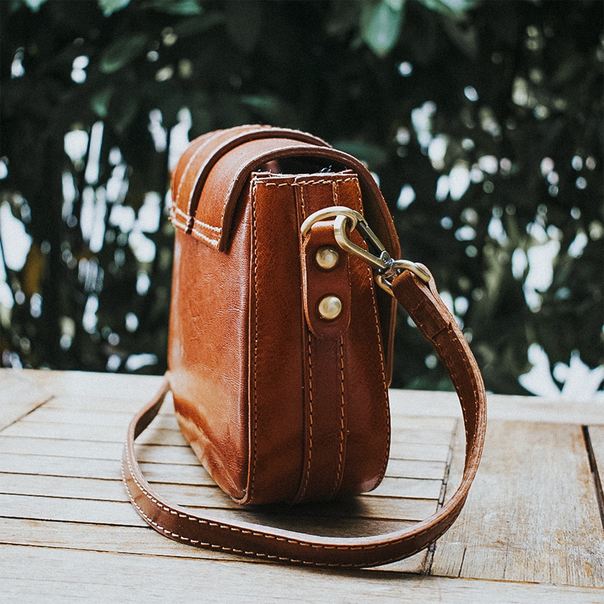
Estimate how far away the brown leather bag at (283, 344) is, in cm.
78.8
